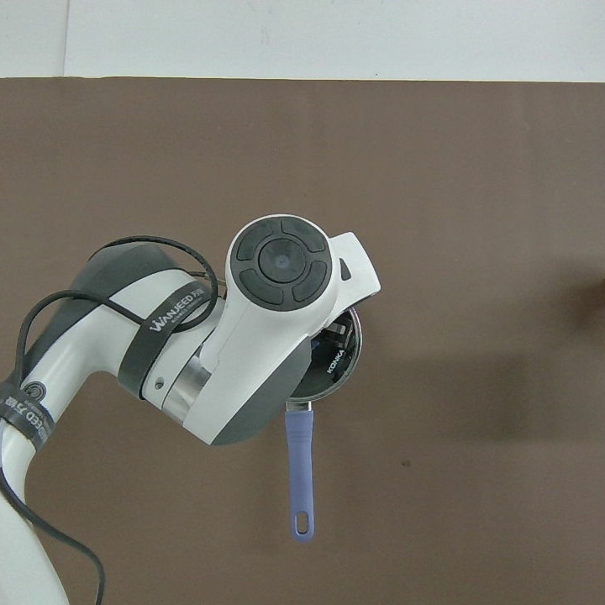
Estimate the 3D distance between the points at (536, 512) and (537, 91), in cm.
65.7
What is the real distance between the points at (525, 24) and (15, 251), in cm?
90.2
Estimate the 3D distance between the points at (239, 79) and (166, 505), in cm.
67.0
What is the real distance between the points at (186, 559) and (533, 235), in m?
0.710
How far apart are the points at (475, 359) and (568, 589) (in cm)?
35.0
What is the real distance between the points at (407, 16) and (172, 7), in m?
0.390
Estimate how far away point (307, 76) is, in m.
0.931
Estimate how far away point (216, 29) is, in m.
0.943
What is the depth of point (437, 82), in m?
0.932
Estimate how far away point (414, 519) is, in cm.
84.3
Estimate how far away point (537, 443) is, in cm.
85.7
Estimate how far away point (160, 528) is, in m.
0.827
